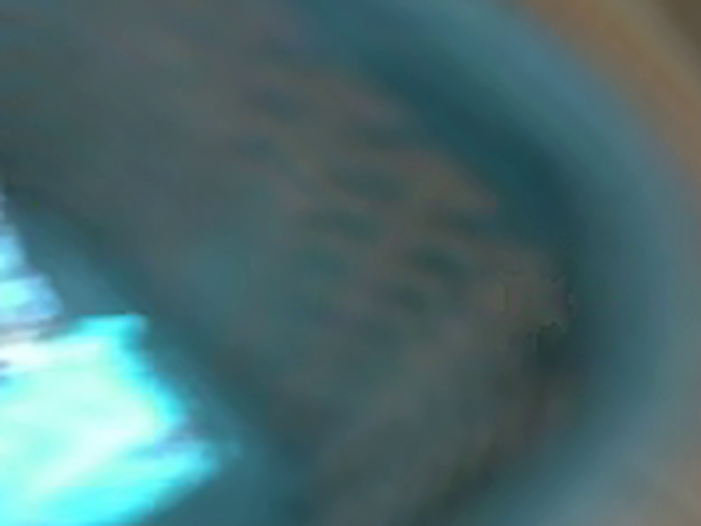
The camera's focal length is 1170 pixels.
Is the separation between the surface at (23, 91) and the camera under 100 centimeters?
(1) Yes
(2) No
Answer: 1
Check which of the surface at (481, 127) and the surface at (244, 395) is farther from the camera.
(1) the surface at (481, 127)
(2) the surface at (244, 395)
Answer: 2
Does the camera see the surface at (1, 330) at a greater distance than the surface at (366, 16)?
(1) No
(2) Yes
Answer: 2
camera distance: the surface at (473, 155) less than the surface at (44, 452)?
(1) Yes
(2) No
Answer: 1
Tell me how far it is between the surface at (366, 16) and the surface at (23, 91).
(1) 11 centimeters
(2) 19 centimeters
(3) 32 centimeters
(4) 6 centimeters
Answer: 2
